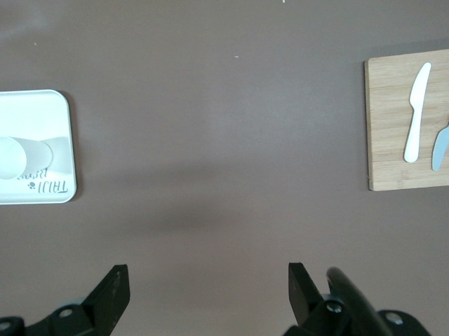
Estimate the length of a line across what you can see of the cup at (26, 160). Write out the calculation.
True span ~ 6.0 cm
Edges: (26, 139), (26, 173)
Span in the image = 173 - 139 = 34 px
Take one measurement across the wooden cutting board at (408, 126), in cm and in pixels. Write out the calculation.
True span ~ 23.6 cm
Edges: (406, 54), (411, 187)
Span in the image = sqrt((411 - 406)**2 + (187 - 54)**2) = 133 px
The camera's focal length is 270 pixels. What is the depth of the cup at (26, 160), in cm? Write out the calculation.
Depth = focal length * true span / span in the image = 270 * 6.0 / 34 = 47.6 cm
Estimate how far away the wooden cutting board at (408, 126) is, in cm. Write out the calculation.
Depth = focal length * true span / span in the image = 270 * 23.6 / 133 = 47.9 cm
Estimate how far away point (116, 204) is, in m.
0.539
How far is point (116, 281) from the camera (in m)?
0.132
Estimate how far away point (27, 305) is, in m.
0.576
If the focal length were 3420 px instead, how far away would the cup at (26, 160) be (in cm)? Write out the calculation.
Depth = focal length * true span / span in the image = 3420 * 6.0 / 34 = 603.5 cm
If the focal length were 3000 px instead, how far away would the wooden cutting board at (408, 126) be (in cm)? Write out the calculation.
Depth = focal length * true span / span in the image = 3000 * 23.6 / 133 = 532.3 cm
